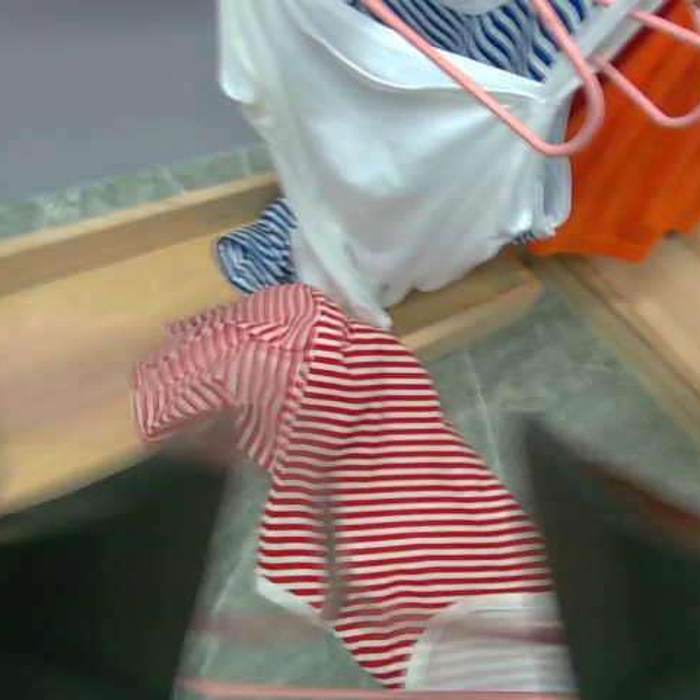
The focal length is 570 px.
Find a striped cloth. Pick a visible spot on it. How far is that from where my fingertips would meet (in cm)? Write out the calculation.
Where the fingertips would meet: at (380, 421), depth ≈ 14.9 cm
Striped cloth: at (333, 400), depth ≈ 42.6 cm
Forward = object depth - fingertip depth = 42.6 - 14.9 = 27.7 cm
Right of the fingertips ≈ -4.6 cm
Down from the fingertips ≈ 1.7 cm
Straight-line distance = √(forward² + right² + down²) = √(27.7² + (-4.6)² + 1.7²) = 28.1 cm
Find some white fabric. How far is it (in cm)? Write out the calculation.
Pixel: (407, 183)
Opposite edges: (220, 62), (485, 259)
Size in the image = √((485 - 220)² + (259 - 62)²) = 330 px
Real size ≈ 19.9 cm
Depth = focal length × real size / size in the image = 570 × 19.9 / 330 = 34.4 cm
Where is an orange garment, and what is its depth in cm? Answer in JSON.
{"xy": [649, 181], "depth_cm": 44.2}
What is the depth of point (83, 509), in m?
0.079
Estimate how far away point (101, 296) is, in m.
0.507
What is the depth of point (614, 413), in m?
0.585
